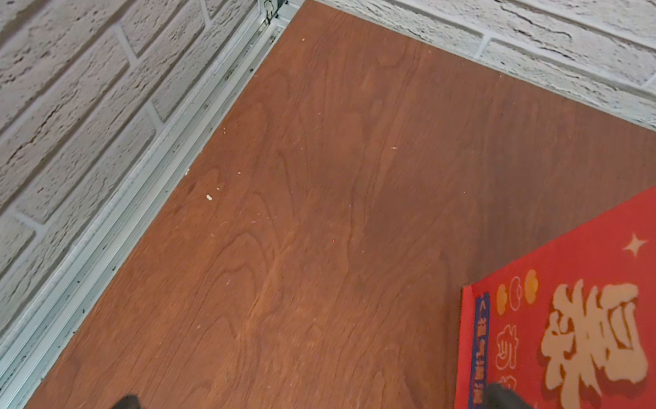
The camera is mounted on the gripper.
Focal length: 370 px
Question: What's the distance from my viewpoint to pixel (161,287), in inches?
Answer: Depth: 13.1 in.

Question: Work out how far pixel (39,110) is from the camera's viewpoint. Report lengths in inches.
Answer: Roughly 10.9 in.

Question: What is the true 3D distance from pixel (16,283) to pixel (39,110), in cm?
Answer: It comes to 15.3 cm.

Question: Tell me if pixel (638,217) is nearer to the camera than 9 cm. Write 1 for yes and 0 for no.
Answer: 0

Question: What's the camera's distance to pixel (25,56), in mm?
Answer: 251 mm from the camera.

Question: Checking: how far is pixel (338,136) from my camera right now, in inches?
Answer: The depth is 16.1 in.

